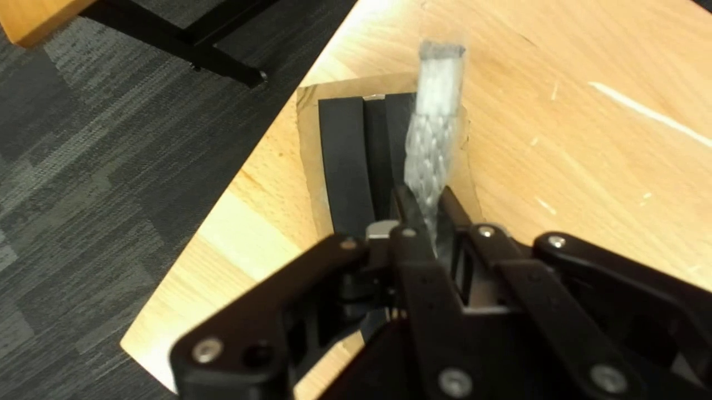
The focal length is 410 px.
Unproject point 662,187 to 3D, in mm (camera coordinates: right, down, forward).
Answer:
(199, -10, 267)

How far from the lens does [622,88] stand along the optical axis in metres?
0.267

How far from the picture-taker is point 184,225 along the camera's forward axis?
1.271 metres

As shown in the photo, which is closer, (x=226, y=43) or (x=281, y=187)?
(x=281, y=187)

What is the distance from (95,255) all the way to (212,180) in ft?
1.606

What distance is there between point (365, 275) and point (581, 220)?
215 mm

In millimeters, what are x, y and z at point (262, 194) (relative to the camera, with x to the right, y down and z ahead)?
(-72, -6, 309)

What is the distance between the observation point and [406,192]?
0.517 ft

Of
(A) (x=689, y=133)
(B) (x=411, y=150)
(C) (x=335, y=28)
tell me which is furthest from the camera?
(C) (x=335, y=28)

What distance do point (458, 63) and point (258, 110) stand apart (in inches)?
44.09

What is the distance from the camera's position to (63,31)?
1.295 m

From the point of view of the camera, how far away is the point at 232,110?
3.976 ft

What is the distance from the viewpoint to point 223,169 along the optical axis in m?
1.233

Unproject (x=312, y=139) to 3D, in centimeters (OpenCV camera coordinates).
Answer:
(-2.7, -3.7, 24.2)

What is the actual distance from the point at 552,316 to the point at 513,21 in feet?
0.812

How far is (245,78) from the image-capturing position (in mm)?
1088

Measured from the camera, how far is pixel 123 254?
131.9 centimetres

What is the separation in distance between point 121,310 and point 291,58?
978mm

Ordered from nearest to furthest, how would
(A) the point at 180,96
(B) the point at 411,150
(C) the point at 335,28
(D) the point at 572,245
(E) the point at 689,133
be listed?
(D) the point at 572,245
(B) the point at 411,150
(E) the point at 689,133
(C) the point at 335,28
(A) the point at 180,96

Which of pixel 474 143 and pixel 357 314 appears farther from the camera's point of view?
pixel 474 143

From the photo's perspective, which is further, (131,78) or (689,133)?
(131,78)

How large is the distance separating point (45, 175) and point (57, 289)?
1.264 feet

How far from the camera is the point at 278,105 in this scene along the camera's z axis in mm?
1184
